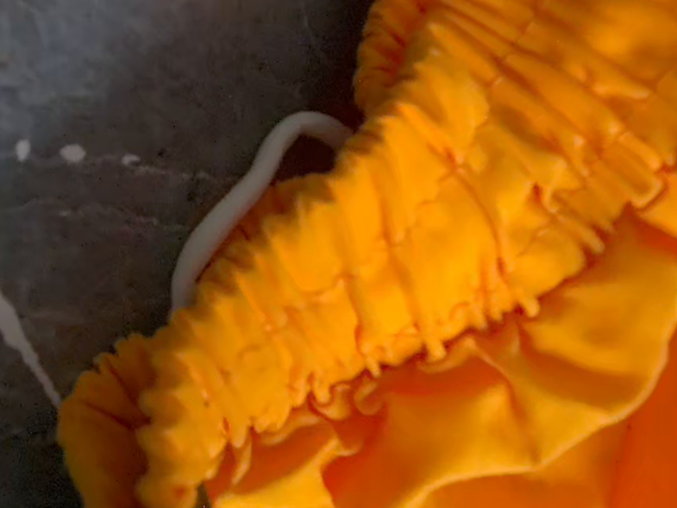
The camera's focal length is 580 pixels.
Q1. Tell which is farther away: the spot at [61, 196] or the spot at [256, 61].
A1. the spot at [256, 61]

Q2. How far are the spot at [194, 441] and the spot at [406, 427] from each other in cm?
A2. approximately 3.7 cm

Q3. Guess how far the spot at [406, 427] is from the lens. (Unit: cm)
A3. approximately 10.2 cm

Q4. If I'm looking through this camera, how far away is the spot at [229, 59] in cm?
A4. approximately 8.6 cm

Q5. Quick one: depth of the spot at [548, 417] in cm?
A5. approximately 10.4 cm

